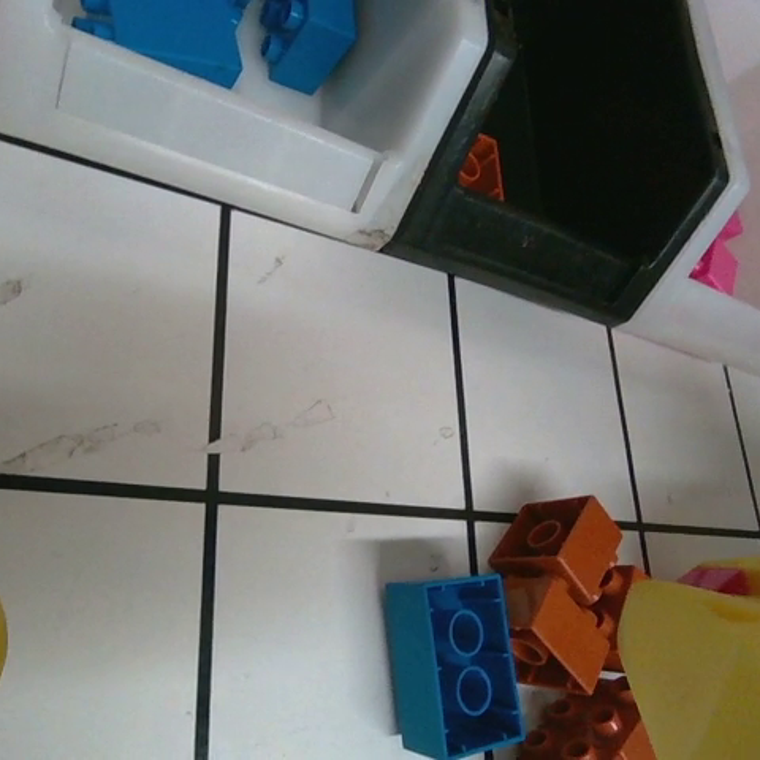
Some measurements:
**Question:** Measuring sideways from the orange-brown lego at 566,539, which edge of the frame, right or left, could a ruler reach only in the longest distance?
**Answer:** Left.

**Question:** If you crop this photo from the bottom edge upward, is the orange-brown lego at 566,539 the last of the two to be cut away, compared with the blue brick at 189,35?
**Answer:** No.

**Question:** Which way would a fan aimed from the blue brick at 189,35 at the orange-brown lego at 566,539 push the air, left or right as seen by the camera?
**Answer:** Right.

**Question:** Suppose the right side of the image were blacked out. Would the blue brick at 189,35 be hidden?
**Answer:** No.

